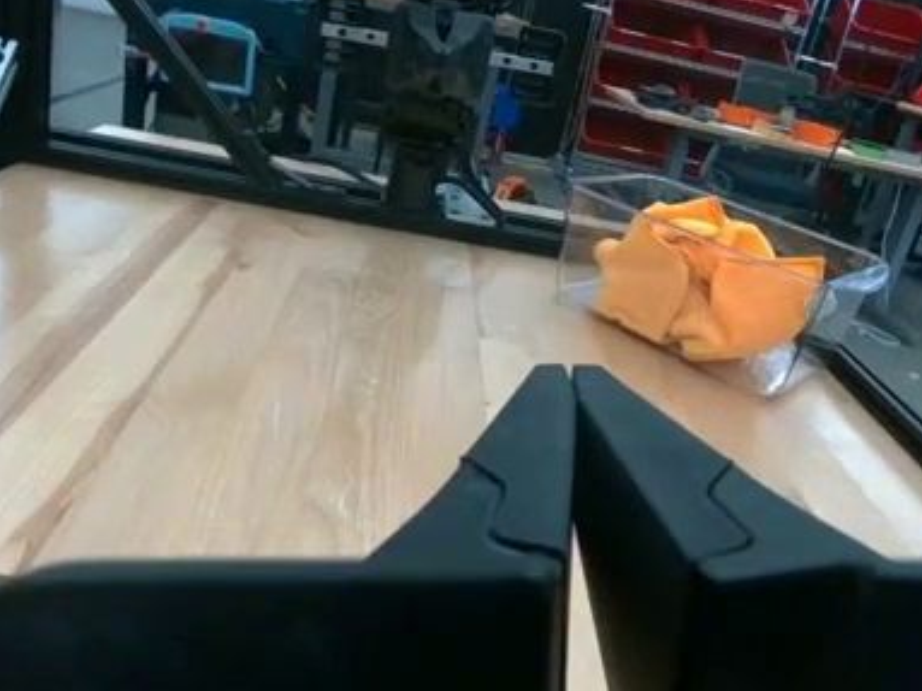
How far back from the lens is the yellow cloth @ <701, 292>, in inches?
Approximately 23 inches
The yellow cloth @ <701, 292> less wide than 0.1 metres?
No
